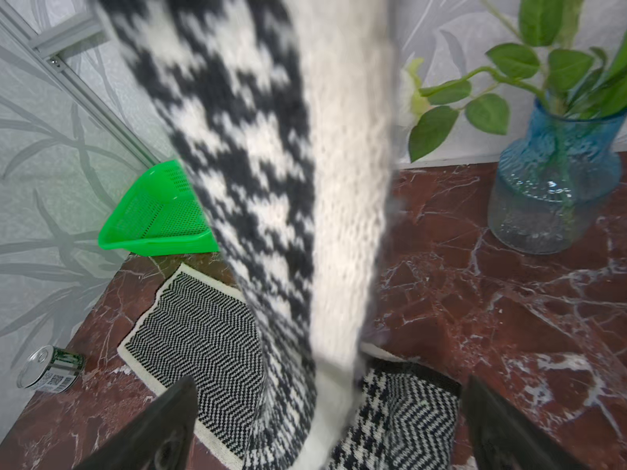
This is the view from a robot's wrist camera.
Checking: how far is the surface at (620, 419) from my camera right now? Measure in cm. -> 25.6 centimetres
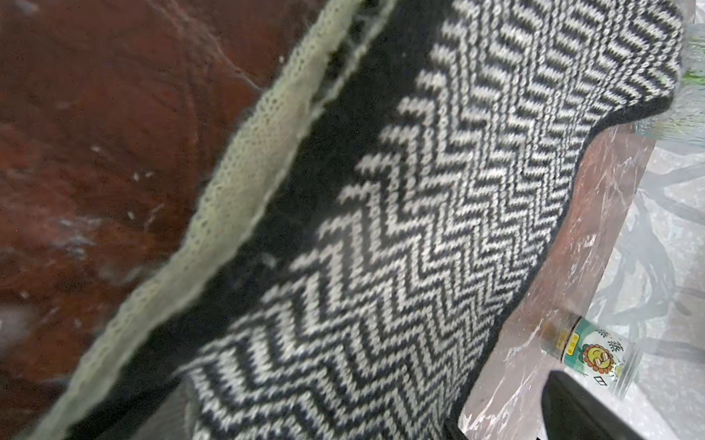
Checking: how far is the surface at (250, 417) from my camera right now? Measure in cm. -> 11.4 centimetres
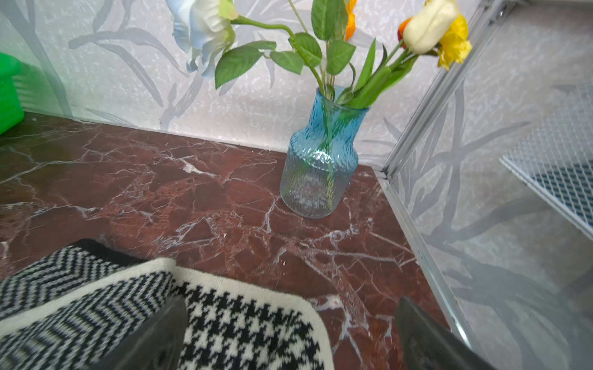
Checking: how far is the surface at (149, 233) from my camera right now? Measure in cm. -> 31.0 centimetres
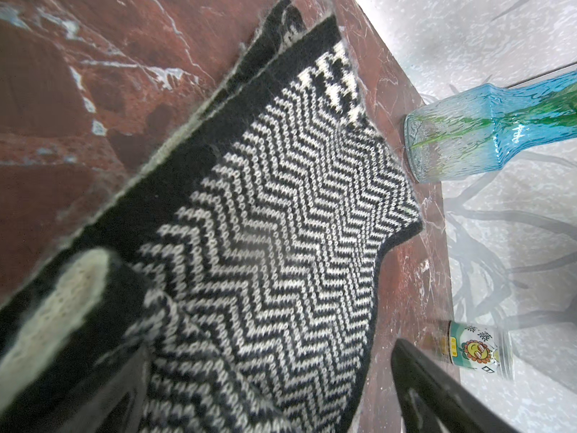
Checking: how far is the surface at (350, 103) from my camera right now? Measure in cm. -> 19.9 centimetres
